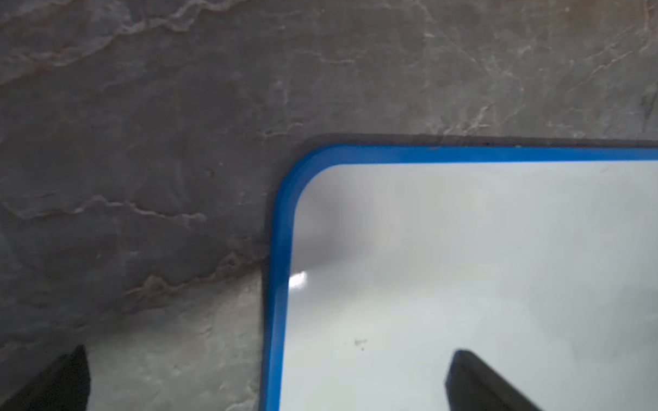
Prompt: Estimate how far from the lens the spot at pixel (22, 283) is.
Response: The camera is separated from the spot at pixel (22, 283) by 8.2 cm.

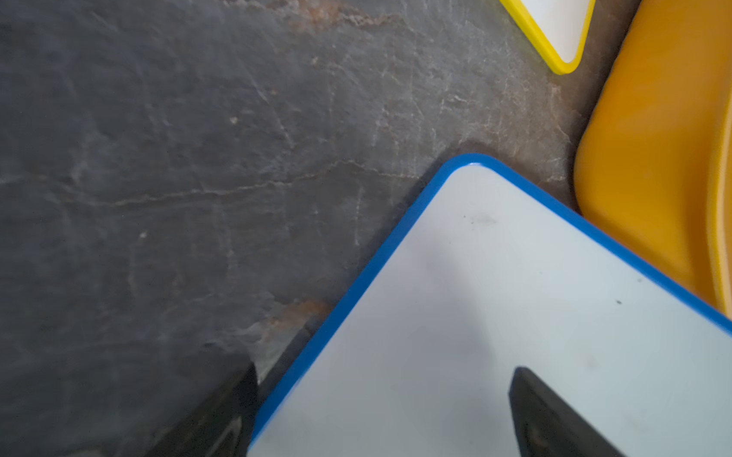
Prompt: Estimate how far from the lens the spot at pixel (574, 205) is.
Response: The camera is separated from the spot at pixel (574, 205) by 20.2 cm.

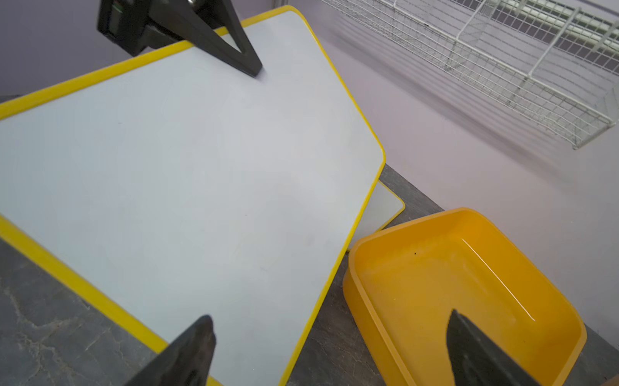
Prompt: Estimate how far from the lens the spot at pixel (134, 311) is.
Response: The camera is separated from the spot at pixel (134, 311) by 13.6 cm.

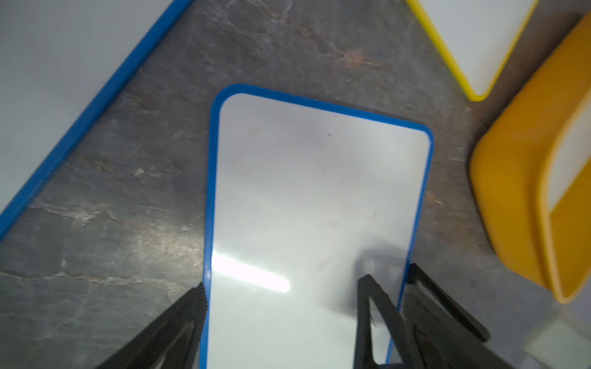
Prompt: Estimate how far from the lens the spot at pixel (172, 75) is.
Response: The camera is separated from the spot at pixel (172, 75) by 12.5 cm.

